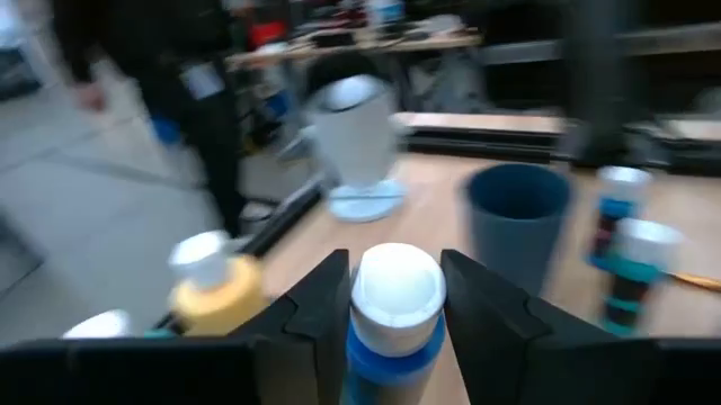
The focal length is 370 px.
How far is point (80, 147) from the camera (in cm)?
367.8
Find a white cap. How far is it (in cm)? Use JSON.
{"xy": [399, 282], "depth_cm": 9.8}
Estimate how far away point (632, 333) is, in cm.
28.8
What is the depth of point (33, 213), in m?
2.59
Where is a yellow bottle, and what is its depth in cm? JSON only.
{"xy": [216, 296], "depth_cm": 20.5}
